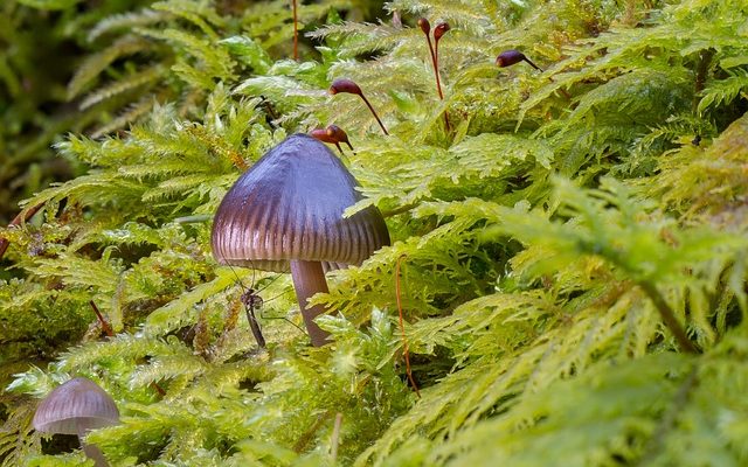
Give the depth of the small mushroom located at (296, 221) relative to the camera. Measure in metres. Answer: 0.095 metres
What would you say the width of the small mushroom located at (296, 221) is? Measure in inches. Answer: 0.6 inches
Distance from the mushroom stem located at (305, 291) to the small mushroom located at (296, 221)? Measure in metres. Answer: 0.008 metres
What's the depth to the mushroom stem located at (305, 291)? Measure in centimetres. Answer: 10.1 centimetres
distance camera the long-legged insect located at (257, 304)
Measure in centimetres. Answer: 10.6 centimetres
